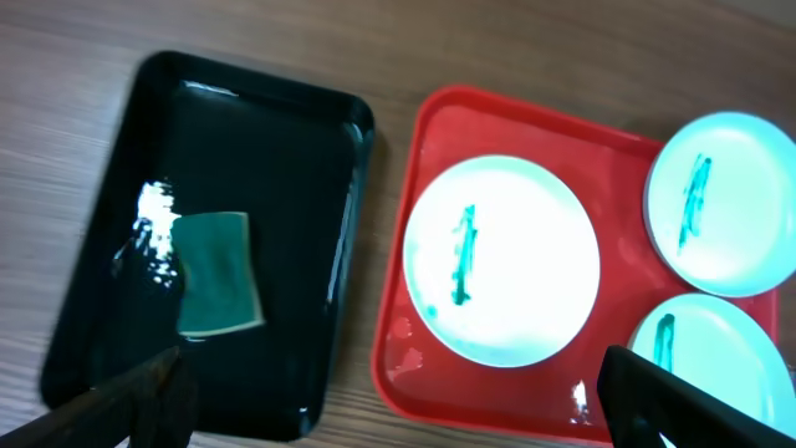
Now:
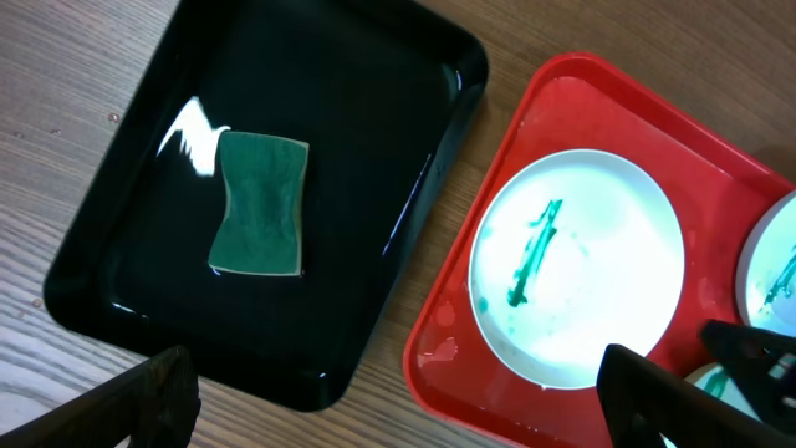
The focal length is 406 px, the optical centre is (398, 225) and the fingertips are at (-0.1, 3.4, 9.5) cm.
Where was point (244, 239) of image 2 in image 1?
[205, 302]
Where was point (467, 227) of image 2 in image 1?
[396, 247]
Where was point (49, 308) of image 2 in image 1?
[45, 399]
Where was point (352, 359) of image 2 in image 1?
[321, 387]
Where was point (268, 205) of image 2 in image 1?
[220, 268]
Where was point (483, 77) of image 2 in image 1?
[370, 124]
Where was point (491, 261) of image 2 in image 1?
[427, 271]
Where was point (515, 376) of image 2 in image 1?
[480, 366]
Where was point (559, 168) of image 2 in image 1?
[462, 179]
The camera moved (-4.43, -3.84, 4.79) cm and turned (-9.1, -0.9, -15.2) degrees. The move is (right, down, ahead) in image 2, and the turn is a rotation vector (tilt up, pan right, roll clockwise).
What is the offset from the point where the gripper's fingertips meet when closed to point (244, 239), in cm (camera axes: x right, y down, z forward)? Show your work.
Match in image 1: (205, 302)
Lens distortion: small
Without the rotation = (205, 302) rotated by (9.1, 0.9, 15.2) degrees = (209, 186)
Shift in y = 186 - 239 = -53 px
Pixels from centre = 186 - 225 = -39 px
Depth = (focal length * move down - pixels from centre * move ahead) / shift = (406 * (-3.84) - (-39) * 4.79) / (-53) = (-1559.04 - (-186.81)) / (-53) = -1372.23 / (-53) = 25.9 cm
Right of the camera = (x - centre x) * depth / focal length = (244 - 398) * 25.9 / 406 = -9.8 cm
Down from the camera = (y - centre y) * depth / focal length = (239 - 225) * 25.9 / 406 = 0.9 cm
Offset = (right, down, depth) - fingertips = (-9.8, 0.9, 25.9) - (-0.1, 3.4, 9.5) = (-9.7, -2.5, 16.4) cm
Would closing now pinch that exact spot? no
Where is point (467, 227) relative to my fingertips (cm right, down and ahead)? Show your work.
Match in image 1: (396, 247)
Lens distortion: small
Without the rotation = (396, 247) rotated by (9.1, 0.9, 15.2) degrees = (405, 183)
Shift in x = 405 - 467 = -62 px
Pixels from centre = 405 - 398 = 7 px
Depth = (focal length * move right - pixels from centre * move ahead) / shift = (406 * (-4.43) - 7 * 4.79) / (-62) = (-1798.58 - 33.53) / (-62) = -1832.11 / (-62) = 29.6 cm
Right of the camera = (x - centre x) * depth / focal length = (467 - 398) * 29.6 / 406 = 5.0 cm
Down from the camera = (y - centre y) * depth / focal length = (227 - 225) * 29.6 / 406 = 0.1 cm
Offset = (right, down, depth) - fingertips = (5.0, 0.1, 29.6) - (-0.1, 3.4, 9.5) = (5.1, -3.3, 20.1) cm
Would closing now pinch that exact spot? no
